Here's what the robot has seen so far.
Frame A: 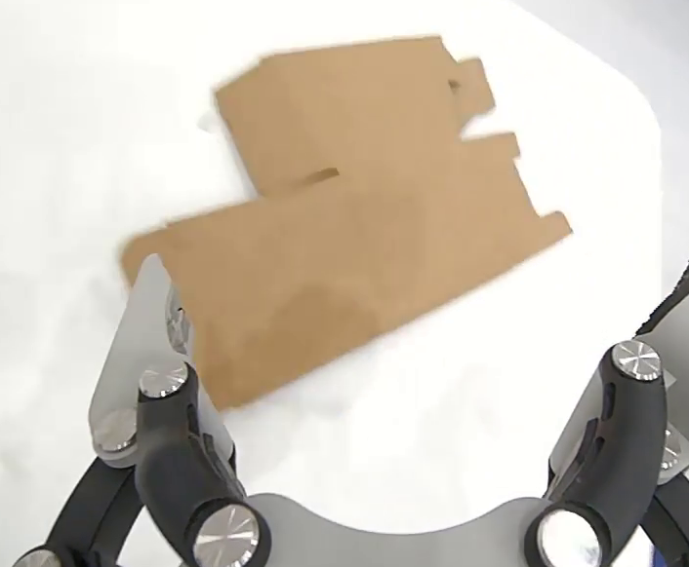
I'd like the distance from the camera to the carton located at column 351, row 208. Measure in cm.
about 24.0cm
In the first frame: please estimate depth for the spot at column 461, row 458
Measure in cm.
about 22.1cm
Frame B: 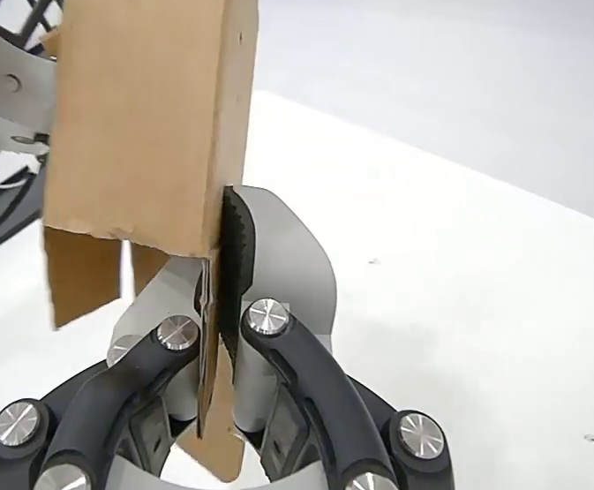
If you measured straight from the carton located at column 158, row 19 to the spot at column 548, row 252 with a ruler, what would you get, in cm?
about 32.6cm
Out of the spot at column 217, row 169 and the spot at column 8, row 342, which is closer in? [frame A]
the spot at column 8, row 342
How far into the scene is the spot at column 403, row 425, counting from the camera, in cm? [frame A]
about 22.0cm
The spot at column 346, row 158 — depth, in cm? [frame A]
about 24.7cm
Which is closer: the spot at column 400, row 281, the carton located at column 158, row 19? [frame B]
the carton located at column 158, row 19
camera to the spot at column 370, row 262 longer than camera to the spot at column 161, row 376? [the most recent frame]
yes
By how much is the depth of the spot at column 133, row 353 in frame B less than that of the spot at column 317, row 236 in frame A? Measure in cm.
15.2cm
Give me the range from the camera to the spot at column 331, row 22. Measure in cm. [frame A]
about 28.1cm
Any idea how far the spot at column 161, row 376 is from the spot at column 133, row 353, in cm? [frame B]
about 0.7cm
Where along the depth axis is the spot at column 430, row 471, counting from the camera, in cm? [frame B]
about 7.3cm
